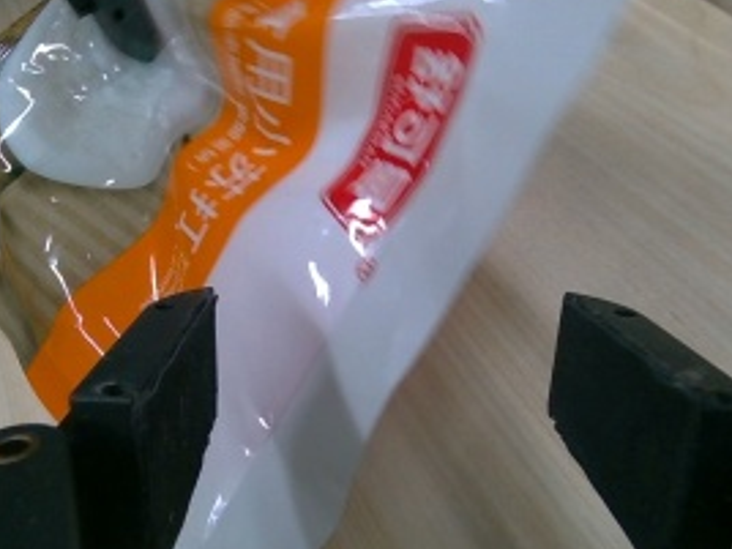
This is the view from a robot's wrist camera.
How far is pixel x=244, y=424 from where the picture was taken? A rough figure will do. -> 124 millimetres
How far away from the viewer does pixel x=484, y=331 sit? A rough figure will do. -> 142 millimetres
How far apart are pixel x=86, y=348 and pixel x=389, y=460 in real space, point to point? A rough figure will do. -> 78 millimetres
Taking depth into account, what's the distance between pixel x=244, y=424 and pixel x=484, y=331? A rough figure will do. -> 59 millimetres
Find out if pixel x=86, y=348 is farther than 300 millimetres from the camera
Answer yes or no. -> no
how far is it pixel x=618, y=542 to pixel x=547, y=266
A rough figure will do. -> 62 millimetres
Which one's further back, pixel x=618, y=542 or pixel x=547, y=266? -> pixel x=547, y=266
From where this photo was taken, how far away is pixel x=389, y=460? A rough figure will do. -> 132 millimetres
